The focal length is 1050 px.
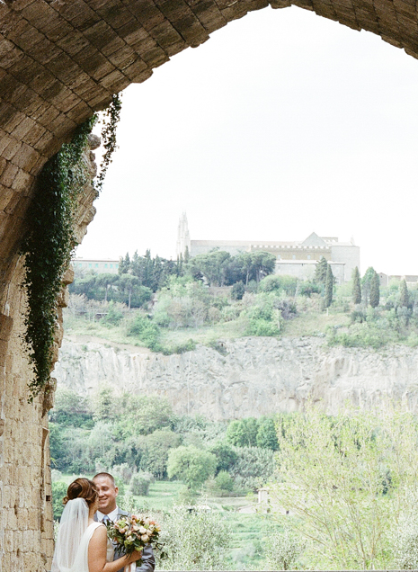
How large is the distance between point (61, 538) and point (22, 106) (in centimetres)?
582

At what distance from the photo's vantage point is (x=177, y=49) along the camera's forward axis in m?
11.3

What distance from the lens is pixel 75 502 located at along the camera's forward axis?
18.5 feet

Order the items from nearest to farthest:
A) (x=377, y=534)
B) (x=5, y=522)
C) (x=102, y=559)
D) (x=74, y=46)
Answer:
(x=102, y=559), (x=74, y=46), (x=5, y=522), (x=377, y=534)

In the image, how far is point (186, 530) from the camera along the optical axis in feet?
93.8

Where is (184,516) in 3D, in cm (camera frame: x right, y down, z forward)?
(-71, 669, 3004)

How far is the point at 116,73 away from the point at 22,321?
10.9 ft

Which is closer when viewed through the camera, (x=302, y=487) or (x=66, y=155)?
(x=66, y=155)

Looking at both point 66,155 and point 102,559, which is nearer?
point 102,559

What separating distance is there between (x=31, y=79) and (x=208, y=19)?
2024mm

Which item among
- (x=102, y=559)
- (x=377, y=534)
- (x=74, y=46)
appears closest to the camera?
(x=102, y=559)

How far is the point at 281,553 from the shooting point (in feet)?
91.6

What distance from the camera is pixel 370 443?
121 feet

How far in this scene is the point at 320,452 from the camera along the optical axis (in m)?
36.2

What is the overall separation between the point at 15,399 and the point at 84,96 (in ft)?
12.3

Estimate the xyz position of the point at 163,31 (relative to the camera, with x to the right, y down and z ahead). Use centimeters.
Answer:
(-47, -258, 1081)

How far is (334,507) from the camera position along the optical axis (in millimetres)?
34961

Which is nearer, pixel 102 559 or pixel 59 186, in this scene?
pixel 102 559

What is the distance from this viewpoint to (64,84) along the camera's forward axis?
35.1ft

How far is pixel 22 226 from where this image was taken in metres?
11.9

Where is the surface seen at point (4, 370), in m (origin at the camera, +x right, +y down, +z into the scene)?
(-2.32, 0.95, 11.81)

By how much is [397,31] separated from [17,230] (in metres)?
4.62

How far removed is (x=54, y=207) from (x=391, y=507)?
974 inches
